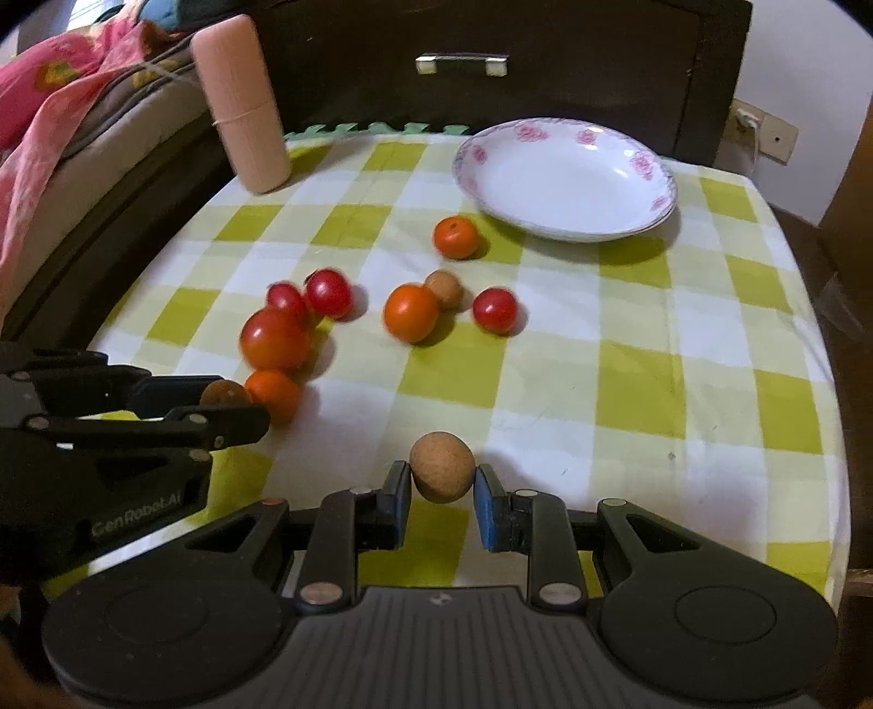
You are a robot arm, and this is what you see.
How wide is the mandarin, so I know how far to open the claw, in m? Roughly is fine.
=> 0.03 m
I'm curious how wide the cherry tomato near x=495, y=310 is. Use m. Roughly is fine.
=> 0.03 m
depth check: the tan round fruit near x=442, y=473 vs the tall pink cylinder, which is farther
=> the tall pink cylinder
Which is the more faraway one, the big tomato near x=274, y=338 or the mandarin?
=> the mandarin
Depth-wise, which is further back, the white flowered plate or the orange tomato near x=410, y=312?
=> the white flowered plate
